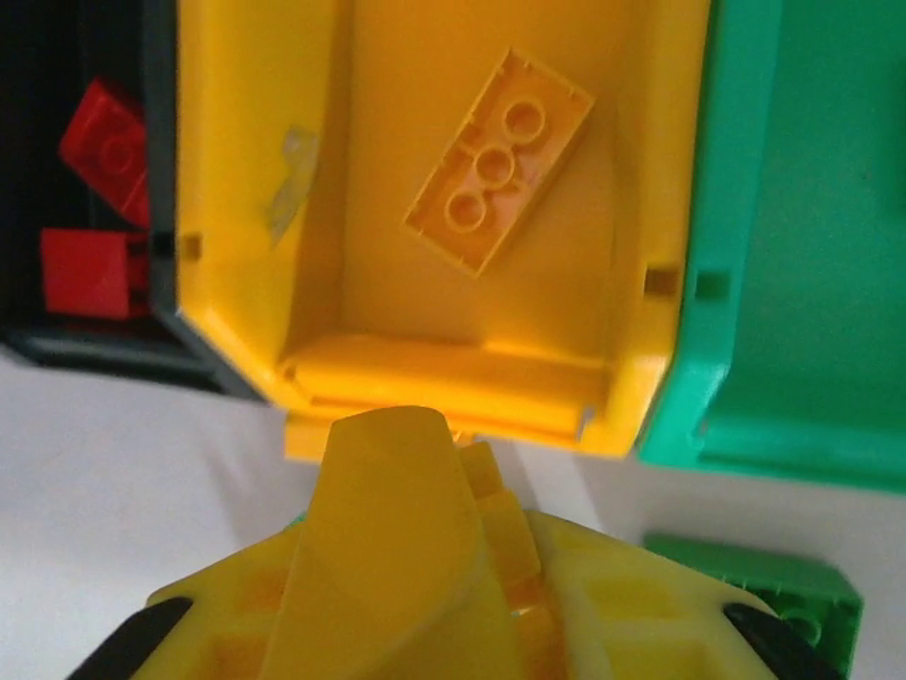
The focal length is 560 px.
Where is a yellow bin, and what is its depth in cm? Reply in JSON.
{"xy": [322, 106], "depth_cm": 18.2}
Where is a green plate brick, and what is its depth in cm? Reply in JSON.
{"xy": [807, 591], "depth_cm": 17.3}
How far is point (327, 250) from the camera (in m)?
0.20
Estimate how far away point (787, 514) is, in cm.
19.1
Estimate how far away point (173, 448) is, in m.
0.25
